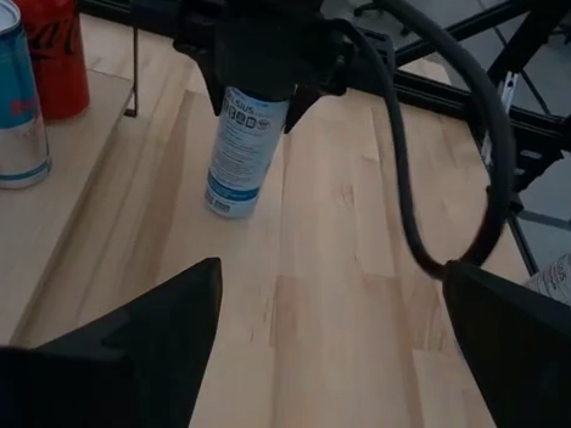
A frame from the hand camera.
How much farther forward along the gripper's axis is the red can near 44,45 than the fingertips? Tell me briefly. Around 9.3 inches forward.
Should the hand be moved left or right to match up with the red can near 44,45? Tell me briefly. Left, as far as I can tell.
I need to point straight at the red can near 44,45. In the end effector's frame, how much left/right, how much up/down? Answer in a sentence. Shift 8.6 inches left and 2.9 inches up.
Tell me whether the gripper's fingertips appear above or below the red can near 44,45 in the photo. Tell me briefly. The gripper's fingertips appear below the red can near 44,45 in the photo.
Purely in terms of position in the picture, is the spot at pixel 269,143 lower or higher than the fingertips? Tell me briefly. In the picture, the spot at pixel 269,143 appears higher than the fingertips.
